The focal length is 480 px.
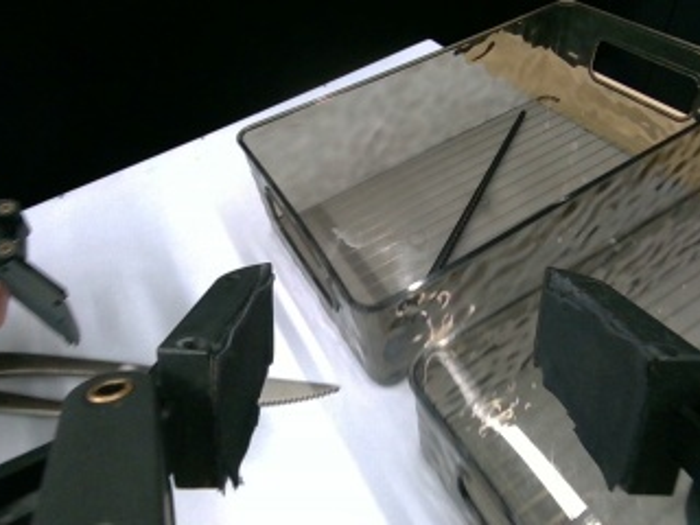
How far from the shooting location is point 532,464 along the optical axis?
211 mm

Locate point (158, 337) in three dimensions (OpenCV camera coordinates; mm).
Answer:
(-117, 46, 292)

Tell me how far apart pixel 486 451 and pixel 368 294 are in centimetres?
11.1

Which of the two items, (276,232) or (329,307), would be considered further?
(276,232)

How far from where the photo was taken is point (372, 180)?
351mm

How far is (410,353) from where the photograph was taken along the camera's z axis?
229 mm

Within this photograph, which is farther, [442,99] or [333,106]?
[442,99]

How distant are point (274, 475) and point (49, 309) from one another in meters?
0.125

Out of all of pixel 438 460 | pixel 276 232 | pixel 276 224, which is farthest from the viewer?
pixel 276 232

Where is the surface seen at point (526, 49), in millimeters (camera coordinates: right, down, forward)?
(132, -160, 351)

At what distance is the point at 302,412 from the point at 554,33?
318 millimetres

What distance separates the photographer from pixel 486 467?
213 millimetres

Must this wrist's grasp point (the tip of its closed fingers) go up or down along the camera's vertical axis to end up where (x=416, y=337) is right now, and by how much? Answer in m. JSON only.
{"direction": "down", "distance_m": 0.028}

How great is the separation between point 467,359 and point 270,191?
13.5cm

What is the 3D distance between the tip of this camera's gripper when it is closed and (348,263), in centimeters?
19.4

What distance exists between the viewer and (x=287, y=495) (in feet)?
0.729

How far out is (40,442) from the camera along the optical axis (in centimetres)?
25.9

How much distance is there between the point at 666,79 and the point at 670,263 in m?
1.075

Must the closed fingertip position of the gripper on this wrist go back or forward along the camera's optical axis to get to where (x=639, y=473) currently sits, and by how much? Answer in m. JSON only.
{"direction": "back", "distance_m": 0.041}

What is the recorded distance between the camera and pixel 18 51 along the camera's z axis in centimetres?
56.0

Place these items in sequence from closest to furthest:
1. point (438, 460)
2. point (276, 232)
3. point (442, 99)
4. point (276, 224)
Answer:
point (438, 460) < point (276, 224) < point (276, 232) < point (442, 99)

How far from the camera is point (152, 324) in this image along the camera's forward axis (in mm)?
299

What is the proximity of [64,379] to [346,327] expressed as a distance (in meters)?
0.178

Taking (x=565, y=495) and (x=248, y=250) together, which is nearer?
(x=565, y=495)

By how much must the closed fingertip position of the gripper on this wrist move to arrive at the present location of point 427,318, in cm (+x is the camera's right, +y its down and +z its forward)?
(2.4, 1.8, 9.8)

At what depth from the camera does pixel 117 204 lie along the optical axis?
0.381 metres

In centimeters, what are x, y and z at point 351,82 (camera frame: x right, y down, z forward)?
(0.1, -17.3, 45.5)
